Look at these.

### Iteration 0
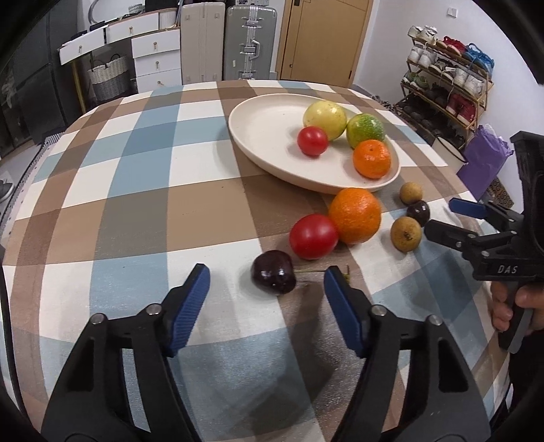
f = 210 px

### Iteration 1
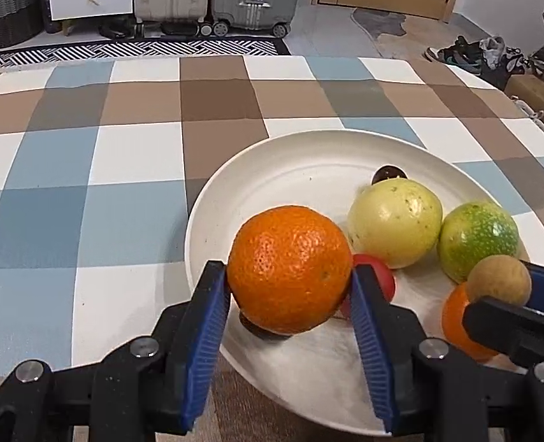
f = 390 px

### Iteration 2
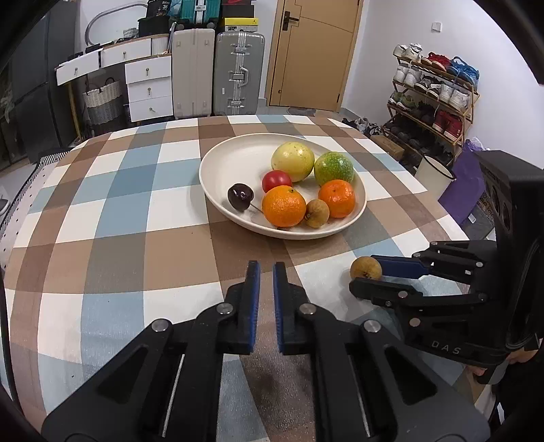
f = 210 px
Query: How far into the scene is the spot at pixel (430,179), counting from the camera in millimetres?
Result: 1003
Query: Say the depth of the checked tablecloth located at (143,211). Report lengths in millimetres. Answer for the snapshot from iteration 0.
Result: 167
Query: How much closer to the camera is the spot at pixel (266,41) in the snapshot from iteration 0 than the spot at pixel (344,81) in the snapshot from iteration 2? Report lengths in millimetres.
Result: 906
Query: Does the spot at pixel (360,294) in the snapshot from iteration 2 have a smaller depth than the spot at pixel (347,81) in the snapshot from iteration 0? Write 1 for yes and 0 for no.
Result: 1
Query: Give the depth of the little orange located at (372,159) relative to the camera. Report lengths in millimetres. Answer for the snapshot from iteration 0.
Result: 203
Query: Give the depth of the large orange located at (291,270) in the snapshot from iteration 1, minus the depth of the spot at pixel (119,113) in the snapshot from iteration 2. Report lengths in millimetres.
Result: -1225
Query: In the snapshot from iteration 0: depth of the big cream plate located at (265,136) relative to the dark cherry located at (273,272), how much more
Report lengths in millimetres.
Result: 124
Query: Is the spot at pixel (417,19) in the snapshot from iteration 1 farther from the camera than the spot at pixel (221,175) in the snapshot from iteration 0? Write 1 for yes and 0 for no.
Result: 1
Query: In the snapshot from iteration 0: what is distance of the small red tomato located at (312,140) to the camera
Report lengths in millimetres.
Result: 216
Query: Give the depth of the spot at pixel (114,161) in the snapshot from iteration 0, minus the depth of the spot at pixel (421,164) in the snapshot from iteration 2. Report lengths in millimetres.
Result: -858
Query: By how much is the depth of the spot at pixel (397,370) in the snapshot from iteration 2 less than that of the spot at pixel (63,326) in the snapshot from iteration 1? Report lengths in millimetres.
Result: 146
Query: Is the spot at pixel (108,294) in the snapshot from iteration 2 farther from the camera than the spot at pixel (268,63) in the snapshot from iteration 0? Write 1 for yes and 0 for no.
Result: 0
